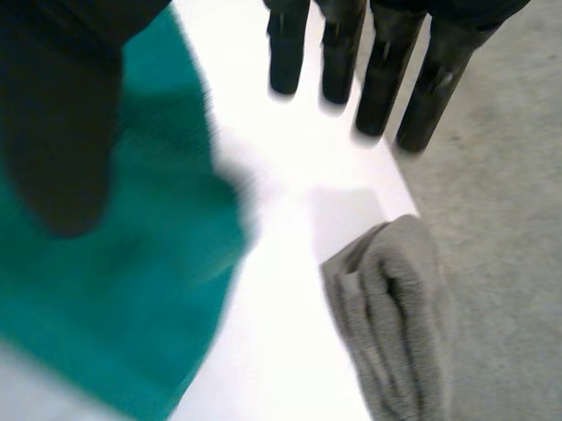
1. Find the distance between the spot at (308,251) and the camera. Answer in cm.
32.2 centimetres
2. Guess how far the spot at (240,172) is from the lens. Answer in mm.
287 millimetres
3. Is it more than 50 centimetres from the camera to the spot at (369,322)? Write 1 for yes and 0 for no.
0
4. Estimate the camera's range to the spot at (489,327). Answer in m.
0.669 metres
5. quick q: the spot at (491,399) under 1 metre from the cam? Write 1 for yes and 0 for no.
1
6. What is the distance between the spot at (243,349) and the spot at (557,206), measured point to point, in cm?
57.0 centimetres
